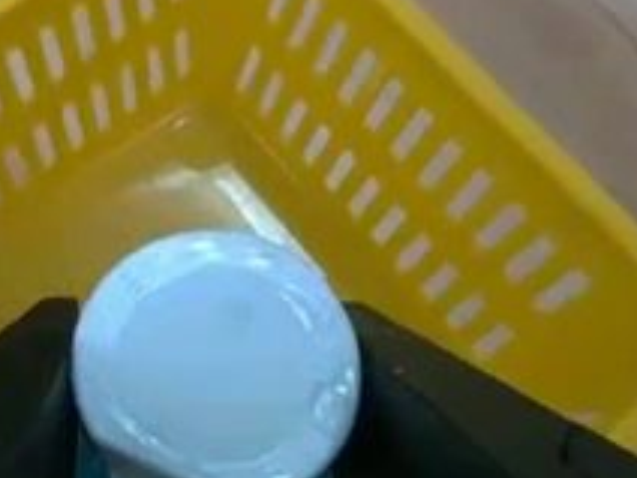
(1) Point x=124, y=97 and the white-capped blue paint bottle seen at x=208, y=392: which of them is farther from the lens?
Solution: Point x=124, y=97.
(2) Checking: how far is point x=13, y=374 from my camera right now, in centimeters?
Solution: 8.1 centimeters.
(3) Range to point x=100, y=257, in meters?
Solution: 0.198 meters.
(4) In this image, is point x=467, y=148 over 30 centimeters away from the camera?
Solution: Nope.
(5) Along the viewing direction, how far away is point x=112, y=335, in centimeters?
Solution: 8.7 centimeters.
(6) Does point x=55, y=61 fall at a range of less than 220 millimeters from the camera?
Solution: Yep.
